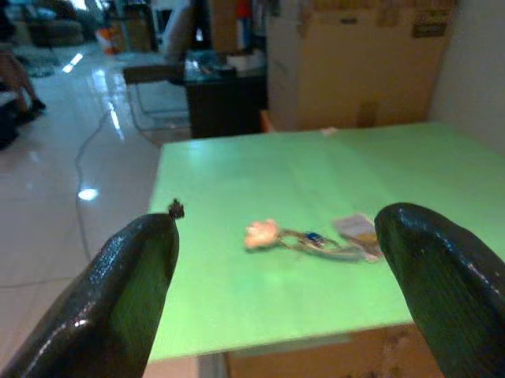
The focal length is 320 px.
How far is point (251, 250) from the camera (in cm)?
36.6
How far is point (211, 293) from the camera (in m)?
0.321
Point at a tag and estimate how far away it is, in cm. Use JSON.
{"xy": [357, 228], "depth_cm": 38.7}
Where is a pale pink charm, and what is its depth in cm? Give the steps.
Position in the image: (262, 234)
Endpoints: (246, 235), (277, 232)
Size in pixels = √((277 − 246)² + (235 − 232)²) = 31 px
Actual size ≈ 3.7 cm
Distance from the camera = focal length × actual size ÷ size in pixels = 320 × 3.7 ÷ 31 = 38.2 cm
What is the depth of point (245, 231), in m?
0.392
